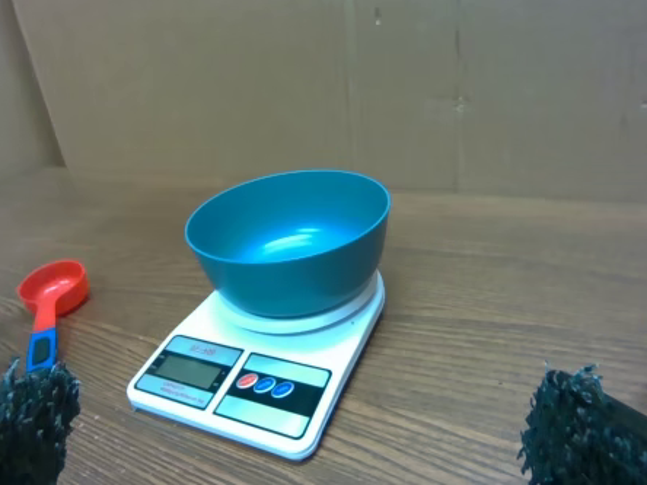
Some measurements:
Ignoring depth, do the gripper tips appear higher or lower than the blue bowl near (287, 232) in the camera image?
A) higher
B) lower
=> B
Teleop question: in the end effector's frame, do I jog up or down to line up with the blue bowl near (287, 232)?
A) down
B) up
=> A
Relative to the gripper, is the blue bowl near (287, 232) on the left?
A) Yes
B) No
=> A
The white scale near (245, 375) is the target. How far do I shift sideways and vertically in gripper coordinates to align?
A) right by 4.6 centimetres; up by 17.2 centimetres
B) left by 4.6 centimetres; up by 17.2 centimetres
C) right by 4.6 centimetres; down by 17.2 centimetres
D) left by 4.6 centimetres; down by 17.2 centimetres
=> D
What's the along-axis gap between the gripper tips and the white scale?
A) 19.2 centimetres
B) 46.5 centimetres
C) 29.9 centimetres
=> A
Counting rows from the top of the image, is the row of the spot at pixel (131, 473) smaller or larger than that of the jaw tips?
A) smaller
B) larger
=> B
